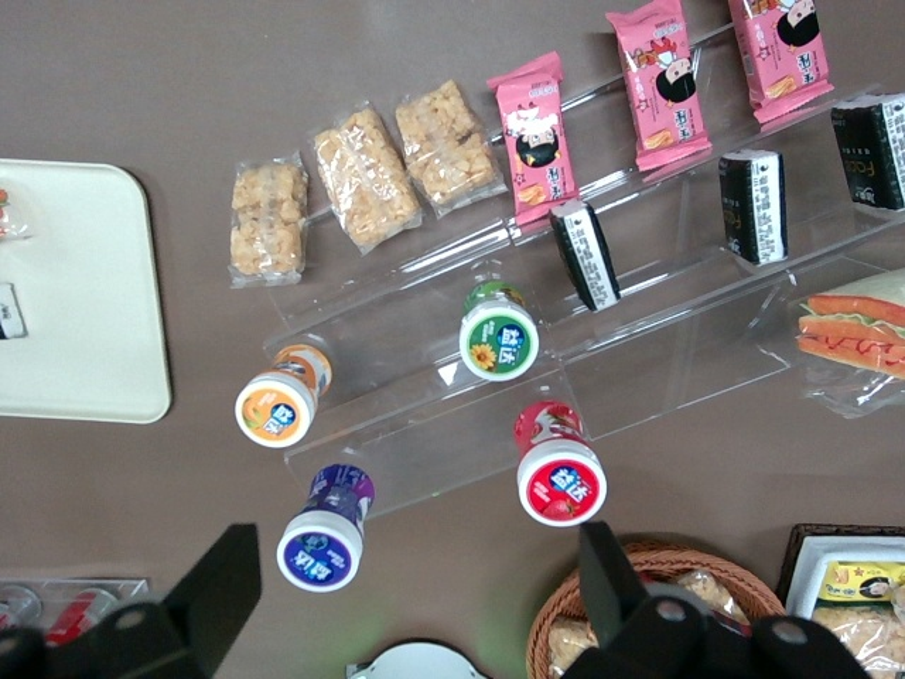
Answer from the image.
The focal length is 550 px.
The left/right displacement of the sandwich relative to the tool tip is 262 mm right.
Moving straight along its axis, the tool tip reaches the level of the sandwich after 199 mm.
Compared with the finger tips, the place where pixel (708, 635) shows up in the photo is lower.
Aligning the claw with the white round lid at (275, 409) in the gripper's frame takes 124 mm left and 27 mm down.
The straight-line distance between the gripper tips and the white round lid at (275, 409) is 267 mm.
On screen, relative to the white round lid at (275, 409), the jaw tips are lower.
